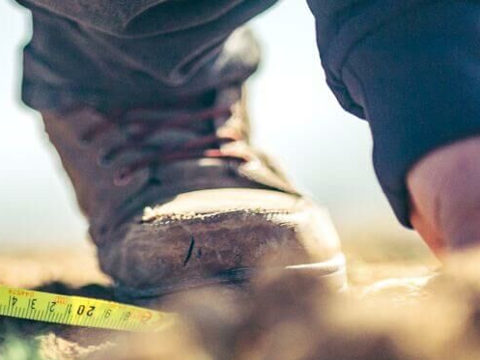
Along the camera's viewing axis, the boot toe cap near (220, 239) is 51.1 cm out.
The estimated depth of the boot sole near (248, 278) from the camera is 50.9 cm.
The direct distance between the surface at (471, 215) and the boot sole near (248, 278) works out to 15.9 cm.
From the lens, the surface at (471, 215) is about 36.6 cm away.
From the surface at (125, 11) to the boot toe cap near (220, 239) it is 11.5 cm.
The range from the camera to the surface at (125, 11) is 50.7 cm.
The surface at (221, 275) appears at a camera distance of 51.3 cm.
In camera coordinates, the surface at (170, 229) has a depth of 51.5 cm.
